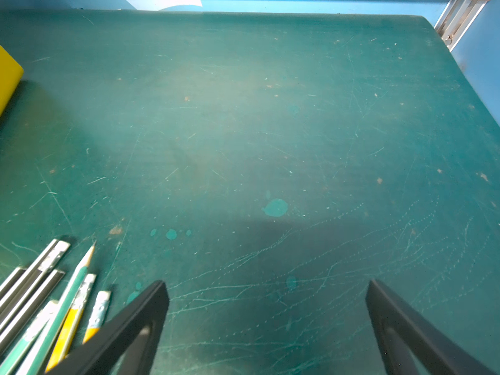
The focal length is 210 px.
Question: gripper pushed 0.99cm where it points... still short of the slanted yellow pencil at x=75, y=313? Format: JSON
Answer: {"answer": true}

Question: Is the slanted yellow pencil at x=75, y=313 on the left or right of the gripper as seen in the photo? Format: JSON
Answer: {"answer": "left"}

